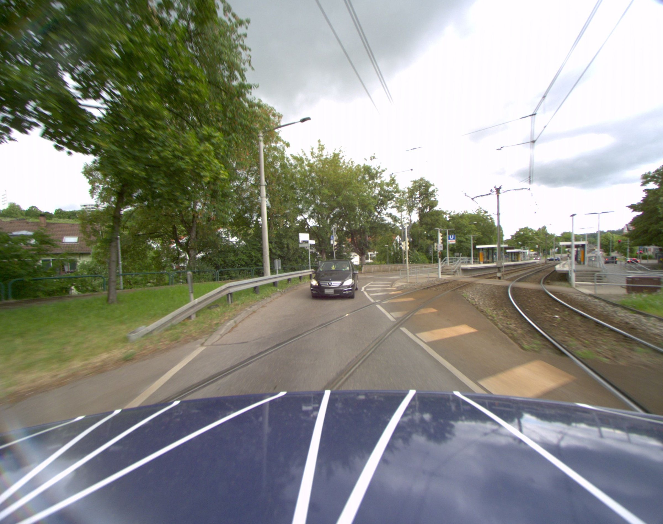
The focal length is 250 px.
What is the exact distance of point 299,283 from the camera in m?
15.1

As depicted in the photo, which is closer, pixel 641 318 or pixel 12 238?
pixel 641 318

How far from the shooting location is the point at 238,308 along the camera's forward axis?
752cm

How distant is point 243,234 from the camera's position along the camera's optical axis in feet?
72.0

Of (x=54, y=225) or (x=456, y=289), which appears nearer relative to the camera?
(x=456, y=289)

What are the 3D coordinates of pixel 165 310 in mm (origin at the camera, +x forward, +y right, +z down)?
(7437, -4976, 1465)

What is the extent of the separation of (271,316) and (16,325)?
584 cm

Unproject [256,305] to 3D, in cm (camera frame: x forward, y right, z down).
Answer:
(841, -252, 145)

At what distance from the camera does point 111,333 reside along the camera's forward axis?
5425mm

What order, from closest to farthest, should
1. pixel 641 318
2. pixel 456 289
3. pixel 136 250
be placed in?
pixel 641 318 → pixel 456 289 → pixel 136 250

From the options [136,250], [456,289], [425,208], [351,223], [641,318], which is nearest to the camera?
[641,318]

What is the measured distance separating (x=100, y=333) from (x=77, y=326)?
1178 millimetres

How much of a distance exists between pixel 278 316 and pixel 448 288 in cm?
1072

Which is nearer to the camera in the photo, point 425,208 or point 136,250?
point 136,250

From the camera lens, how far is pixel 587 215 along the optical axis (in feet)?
62.7

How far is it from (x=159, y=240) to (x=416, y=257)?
37.6 meters

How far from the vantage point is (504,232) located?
75105 millimetres

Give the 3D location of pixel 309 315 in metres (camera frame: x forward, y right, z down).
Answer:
(7.58, -0.68, 1.62)

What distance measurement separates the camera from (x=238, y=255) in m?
19.7

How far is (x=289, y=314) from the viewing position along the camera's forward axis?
7759 millimetres

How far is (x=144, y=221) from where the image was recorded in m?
18.4

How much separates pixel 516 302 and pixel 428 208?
3594 centimetres

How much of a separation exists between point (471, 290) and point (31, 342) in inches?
636
